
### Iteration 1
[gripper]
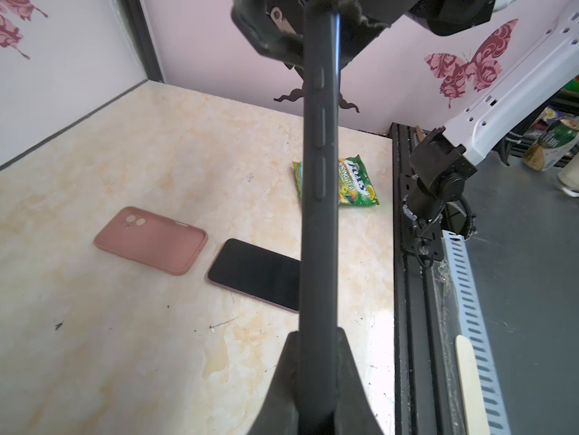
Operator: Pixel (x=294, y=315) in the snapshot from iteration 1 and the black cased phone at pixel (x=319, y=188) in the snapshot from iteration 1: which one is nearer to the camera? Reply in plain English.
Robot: Closer: the black cased phone at pixel (x=319, y=188) in the snapshot from iteration 1
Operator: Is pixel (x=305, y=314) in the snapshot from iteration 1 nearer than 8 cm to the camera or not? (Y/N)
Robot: Y

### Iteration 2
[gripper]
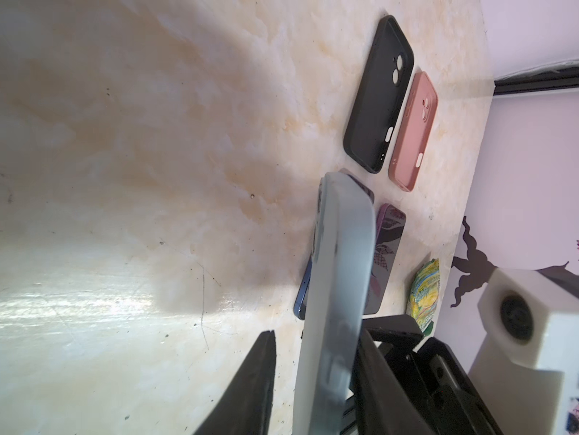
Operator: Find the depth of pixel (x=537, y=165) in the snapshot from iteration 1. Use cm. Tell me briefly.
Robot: Maybe 55 cm.
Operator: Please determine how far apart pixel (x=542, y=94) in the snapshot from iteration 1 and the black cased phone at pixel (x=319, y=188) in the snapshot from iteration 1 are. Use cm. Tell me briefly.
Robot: Approximately 39 cm.
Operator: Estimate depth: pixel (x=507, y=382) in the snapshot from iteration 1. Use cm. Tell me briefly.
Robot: Around 29 cm.
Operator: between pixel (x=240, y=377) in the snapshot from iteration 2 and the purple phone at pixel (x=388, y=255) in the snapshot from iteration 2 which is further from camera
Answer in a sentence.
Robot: The purple phone at pixel (x=388, y=255) in the snapshot from iteration 2 lies farther out.
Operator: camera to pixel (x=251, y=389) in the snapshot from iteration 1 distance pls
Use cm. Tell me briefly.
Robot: Estimated at 29 cm.
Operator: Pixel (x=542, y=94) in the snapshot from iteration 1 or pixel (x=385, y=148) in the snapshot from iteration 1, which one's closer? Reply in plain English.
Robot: Pixel (x=542, y=94) in the snapshot from iteration 1, by the look of it.
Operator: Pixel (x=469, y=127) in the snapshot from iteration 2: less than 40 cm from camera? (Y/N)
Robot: N
